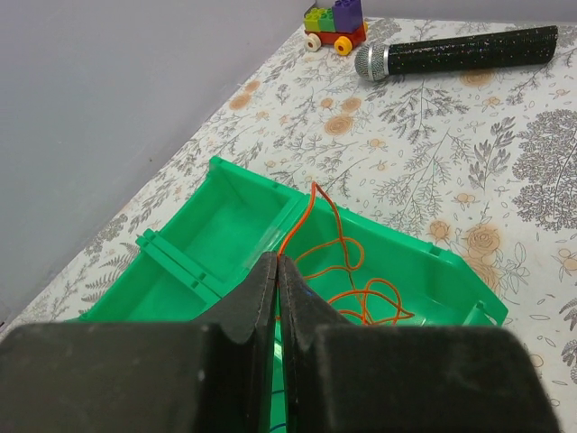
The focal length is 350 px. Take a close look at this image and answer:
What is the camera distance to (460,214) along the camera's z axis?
35.0 cm

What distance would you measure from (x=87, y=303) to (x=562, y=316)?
512 mm

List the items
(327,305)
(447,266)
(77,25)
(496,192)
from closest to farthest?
(327,305)
(447,266)
(496,192)
(77,25)

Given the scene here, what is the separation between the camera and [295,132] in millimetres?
507

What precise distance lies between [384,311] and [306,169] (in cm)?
21.2

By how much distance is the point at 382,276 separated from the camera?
0.335 m

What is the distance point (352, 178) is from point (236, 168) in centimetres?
13.8

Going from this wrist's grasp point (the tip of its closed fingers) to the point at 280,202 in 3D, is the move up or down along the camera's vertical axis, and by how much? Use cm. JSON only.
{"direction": "up", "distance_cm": 3.5}

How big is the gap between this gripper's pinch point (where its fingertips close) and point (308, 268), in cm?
21.5

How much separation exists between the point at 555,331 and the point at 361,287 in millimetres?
153

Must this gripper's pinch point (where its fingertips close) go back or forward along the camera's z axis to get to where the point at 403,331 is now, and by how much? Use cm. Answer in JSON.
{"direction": "back", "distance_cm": 11.6}

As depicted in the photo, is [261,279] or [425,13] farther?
[425,13]

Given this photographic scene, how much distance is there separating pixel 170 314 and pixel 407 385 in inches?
16.00

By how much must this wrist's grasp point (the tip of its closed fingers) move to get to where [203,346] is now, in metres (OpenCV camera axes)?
(-0.006, -0.006, -0.117)

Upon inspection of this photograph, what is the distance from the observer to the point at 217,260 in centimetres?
42.3

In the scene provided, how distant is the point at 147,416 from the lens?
0.029m

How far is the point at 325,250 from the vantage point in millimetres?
366

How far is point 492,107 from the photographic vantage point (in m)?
0.407

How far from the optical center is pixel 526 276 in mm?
298

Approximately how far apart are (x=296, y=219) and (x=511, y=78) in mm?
334

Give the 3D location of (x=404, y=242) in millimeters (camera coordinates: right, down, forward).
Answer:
(93, 17, 267)

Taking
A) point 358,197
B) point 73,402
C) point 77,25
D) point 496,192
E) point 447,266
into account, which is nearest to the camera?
point 73,402

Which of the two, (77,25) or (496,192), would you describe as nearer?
(496,192)

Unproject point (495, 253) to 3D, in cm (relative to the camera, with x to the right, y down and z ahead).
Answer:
(19.4, 3.0, 31.7)

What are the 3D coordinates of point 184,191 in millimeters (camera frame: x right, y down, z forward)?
(-143, -41, 520)

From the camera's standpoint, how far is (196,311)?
39.1cm

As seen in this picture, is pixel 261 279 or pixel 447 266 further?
pixel 447 266
